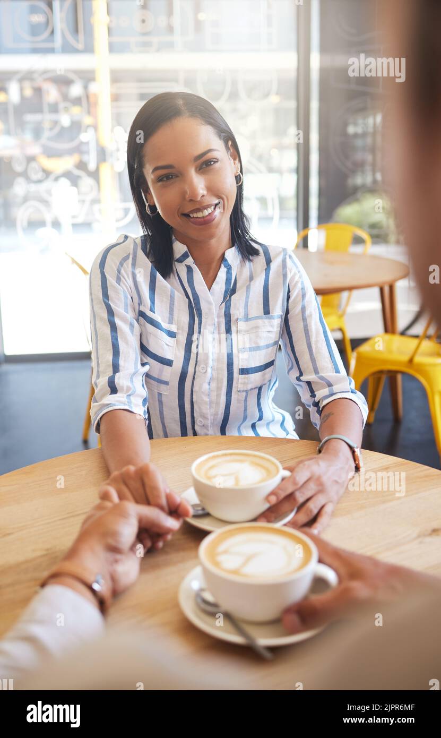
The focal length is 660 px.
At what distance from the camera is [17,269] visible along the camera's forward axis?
166 inches

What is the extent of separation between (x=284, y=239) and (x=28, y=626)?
4.17 m

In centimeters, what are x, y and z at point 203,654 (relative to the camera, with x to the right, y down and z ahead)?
(-2, 28, 66)

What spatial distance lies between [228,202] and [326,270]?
5.71ft

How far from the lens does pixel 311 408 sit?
1391 millimetres

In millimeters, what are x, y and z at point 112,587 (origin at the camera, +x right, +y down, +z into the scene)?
(-121, 245, 744)

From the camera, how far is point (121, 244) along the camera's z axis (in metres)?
1.50

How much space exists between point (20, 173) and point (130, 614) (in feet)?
12.4

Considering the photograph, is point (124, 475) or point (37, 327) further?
point (37, 327)

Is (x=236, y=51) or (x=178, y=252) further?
(x=236, y=51)

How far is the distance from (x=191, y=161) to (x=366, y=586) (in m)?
1.02

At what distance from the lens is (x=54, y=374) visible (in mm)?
4133

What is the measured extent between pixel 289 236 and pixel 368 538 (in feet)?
12.8

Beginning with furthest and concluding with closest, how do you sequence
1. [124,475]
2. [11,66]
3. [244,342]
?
[11,66]
[244,342]
[124,475]

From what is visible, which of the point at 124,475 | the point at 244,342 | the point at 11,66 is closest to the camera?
the point at 124,475

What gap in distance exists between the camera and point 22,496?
3.38 ft

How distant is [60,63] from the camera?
3949 mm

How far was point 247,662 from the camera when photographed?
64 centimetres

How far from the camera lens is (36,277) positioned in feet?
13.9

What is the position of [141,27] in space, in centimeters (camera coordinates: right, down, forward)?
(-47, -203, 396)

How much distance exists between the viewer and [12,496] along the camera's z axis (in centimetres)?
103

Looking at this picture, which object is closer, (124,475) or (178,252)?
(124,475)
